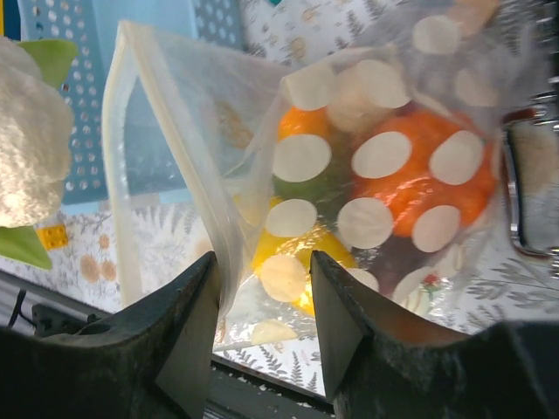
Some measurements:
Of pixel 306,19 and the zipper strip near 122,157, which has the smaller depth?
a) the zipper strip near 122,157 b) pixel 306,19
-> a
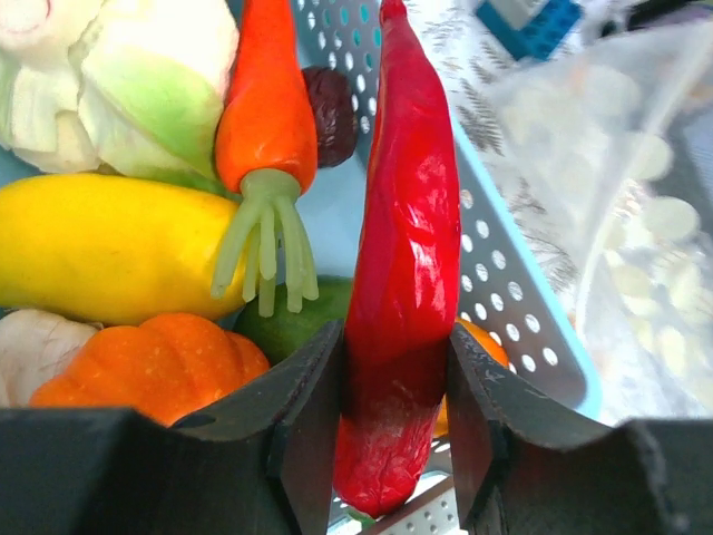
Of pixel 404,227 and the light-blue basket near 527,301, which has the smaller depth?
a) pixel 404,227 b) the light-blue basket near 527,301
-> a
